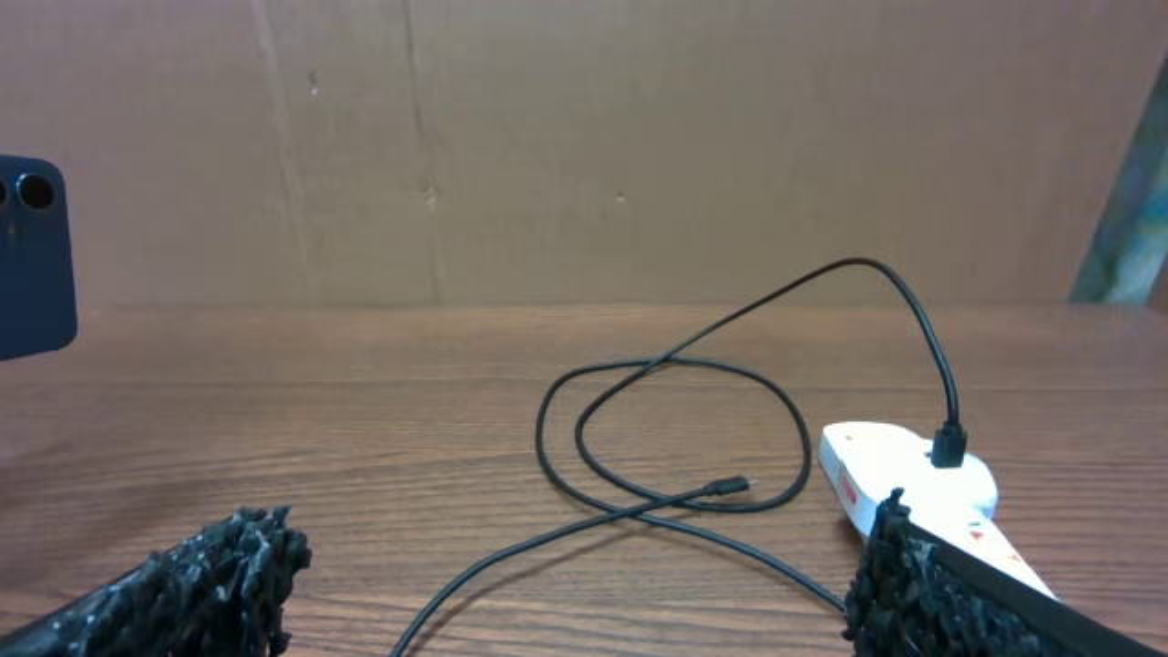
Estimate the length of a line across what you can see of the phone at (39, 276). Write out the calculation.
Physical span ≈ 7.4 cm
Opposite edges: (39, 159), (39, 353)
Apparent span = 353 − 159 = 194 px
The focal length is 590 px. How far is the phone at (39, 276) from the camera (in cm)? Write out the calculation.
Depth = focal length × physical span / apparent span = 590 × 7.4 / 194 = 22.5 cm
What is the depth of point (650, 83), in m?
0.546
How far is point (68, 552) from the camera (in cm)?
33.5
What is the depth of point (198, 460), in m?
0.407
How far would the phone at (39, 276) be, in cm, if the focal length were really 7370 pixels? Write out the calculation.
Depth = focal length × physical span / apparent span = 7370 × 7.4 / 194 = 281.1 cm
